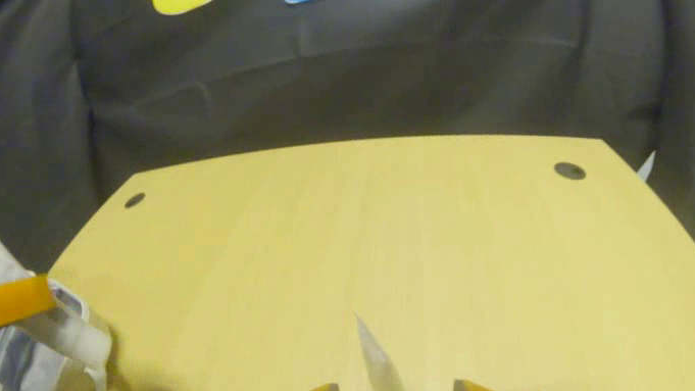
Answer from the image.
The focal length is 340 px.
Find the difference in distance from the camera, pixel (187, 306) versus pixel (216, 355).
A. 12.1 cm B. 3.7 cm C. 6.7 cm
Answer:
C.
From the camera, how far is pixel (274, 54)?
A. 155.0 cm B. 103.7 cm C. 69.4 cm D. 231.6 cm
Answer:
C.
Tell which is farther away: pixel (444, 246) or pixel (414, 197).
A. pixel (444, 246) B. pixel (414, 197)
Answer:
B.
